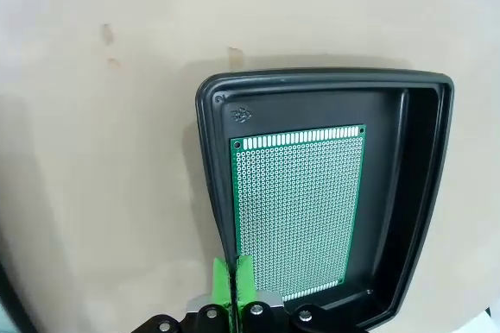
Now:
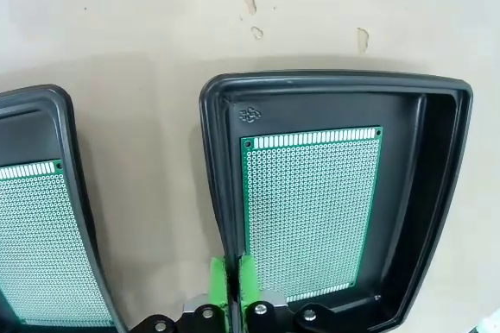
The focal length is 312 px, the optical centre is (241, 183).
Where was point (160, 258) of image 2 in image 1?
[56, 280]
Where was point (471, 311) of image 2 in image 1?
[426, 332]
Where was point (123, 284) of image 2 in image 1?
[30, 302]
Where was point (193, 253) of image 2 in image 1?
[85, 277]
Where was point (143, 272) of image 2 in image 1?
[45, 292]
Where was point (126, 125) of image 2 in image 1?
[9, 160]
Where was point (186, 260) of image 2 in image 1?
[81, 284]
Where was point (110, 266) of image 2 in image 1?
[17, 285]
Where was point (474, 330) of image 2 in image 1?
out of view
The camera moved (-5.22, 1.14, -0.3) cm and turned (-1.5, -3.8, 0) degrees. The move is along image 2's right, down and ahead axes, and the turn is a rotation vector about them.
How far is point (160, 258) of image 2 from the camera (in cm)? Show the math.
Match in image 1: (56, 280)
Lens distortion: too large to triangulate
Estimated depth ≈ 16.5 cm
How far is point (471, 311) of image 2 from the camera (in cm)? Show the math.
Match in image 1: (426, 332)
Lens distortion: too large to triangulate
Estimated depth ≈ 31.7 cm
